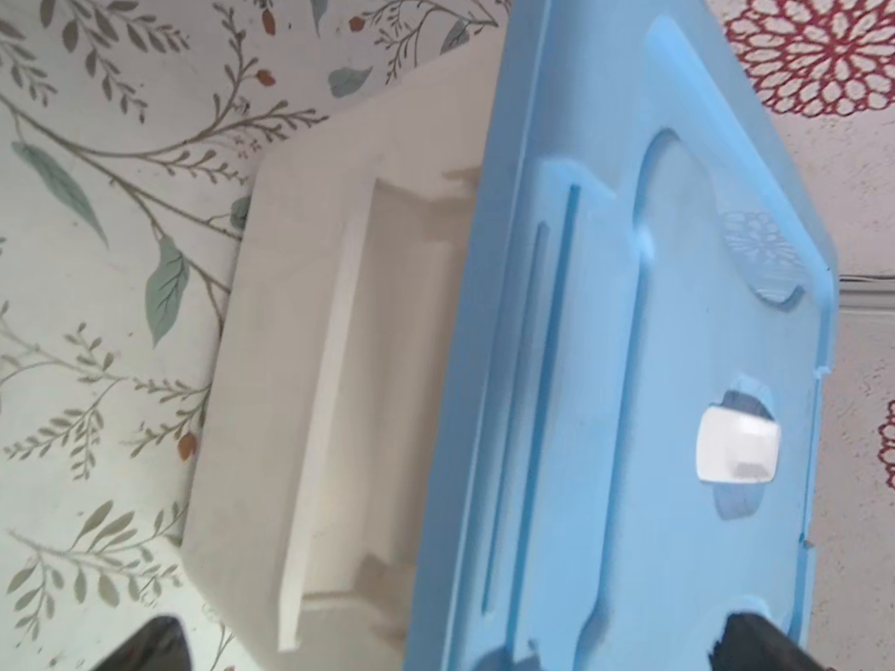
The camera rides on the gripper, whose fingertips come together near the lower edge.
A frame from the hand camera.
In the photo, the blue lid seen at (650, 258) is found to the right of the gripper.
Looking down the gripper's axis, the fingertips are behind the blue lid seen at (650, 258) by 0.082 m.
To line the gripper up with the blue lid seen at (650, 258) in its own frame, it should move 0.052 m right and 0.033 m up.
